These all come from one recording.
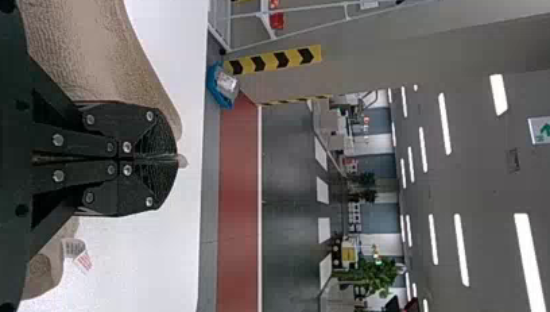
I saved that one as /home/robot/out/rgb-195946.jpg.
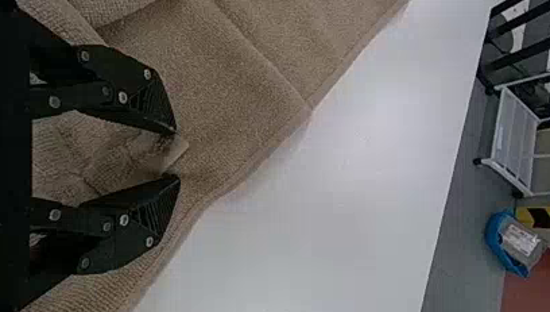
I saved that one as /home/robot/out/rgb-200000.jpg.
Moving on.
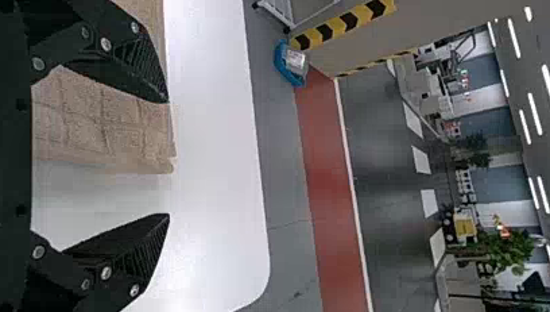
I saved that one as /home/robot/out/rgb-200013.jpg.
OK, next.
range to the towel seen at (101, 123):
0.23 m
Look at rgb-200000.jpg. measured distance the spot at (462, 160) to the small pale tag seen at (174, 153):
1.80 m
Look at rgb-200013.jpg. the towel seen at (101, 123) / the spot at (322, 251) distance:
2.10 m
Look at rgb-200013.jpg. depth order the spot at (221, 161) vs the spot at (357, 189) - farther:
the spot at (357, 189)
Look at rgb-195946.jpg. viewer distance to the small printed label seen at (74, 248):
0.25 m
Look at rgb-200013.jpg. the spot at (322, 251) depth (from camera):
2.14 m
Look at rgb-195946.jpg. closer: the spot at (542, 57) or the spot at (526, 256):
the spot at (542, 57)
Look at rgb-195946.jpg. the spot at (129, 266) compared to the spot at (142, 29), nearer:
the spot at (129, 266)
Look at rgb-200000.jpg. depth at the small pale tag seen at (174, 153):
0.19 m
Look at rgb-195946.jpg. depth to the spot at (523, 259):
3.13 m
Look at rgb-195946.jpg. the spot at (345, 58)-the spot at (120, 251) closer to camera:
the spot at (120, 251)
